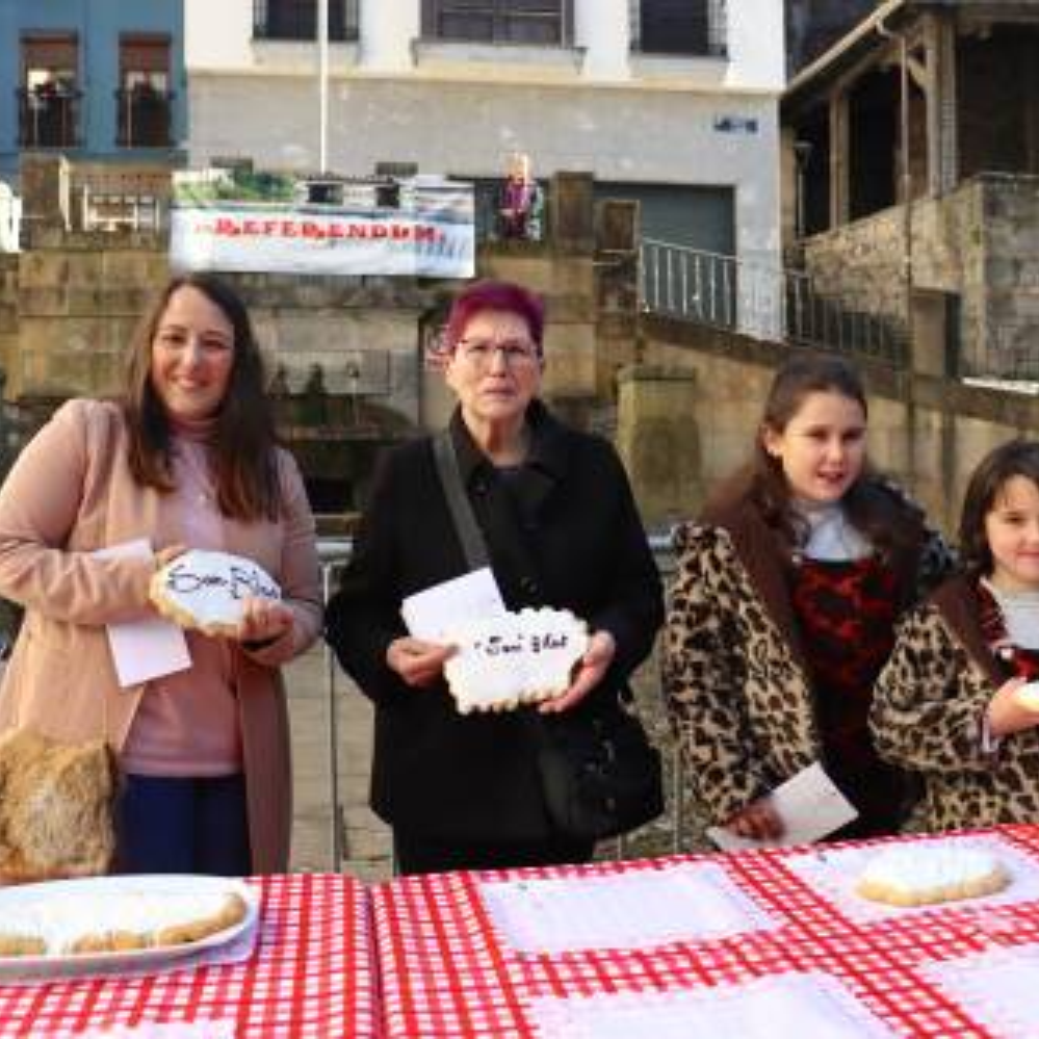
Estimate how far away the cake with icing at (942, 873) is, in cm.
238.5
